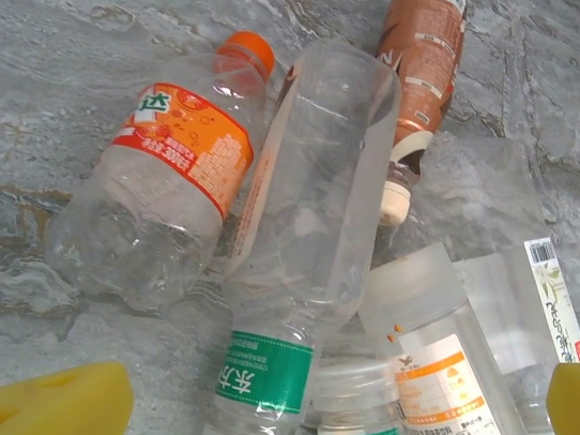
<question>Taking the top-left corner as the origin, which would have the maximum y pixel coordinate, the white-labelled bottle at (463, 423) or the brown-labelled bottle at (421, 41)?</question>
<answer>the white-labelled bottle</answer>
<question>If the brown-labelled bottle at (421, 41) is the target, is a leftward correction in the camera view the wrong move?</question>
<answer>yes</answer>
<question>Suppose a fan blew on the brown-labelled bottle at (421, 41) from the side that faces away from the centre of the picture. Which way would it get pushed, left or right?</question>
<answer>left</answer>
